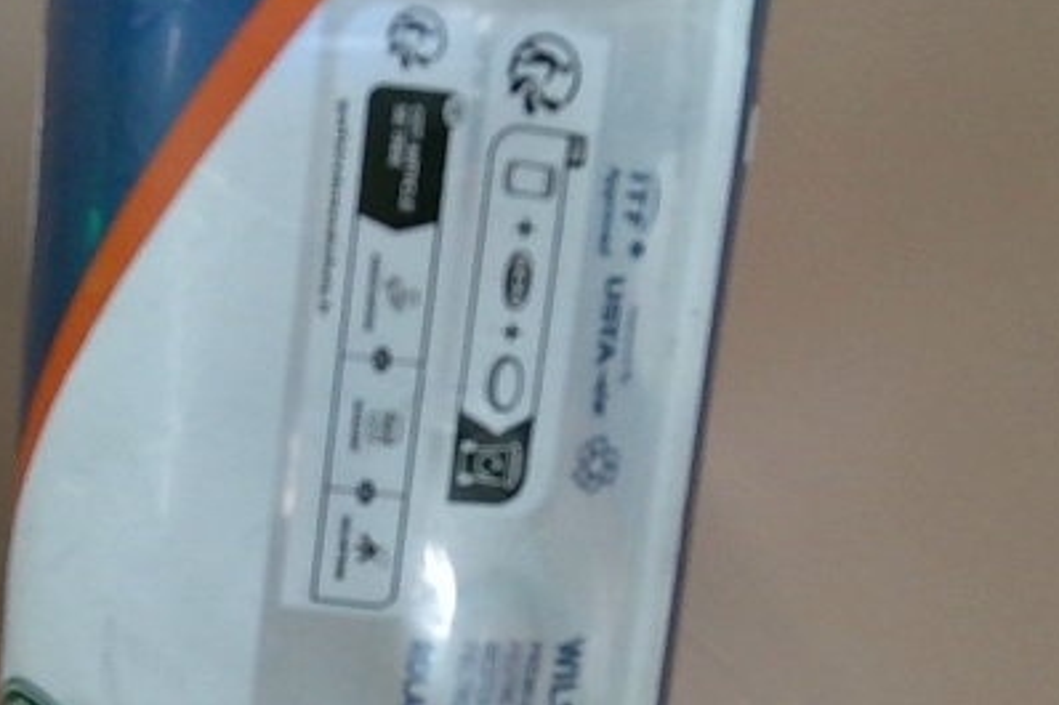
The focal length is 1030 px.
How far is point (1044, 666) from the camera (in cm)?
24.5
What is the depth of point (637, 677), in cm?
10.1
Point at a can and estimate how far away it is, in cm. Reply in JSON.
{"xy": [403, 41], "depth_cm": 8.6}
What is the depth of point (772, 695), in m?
0.242
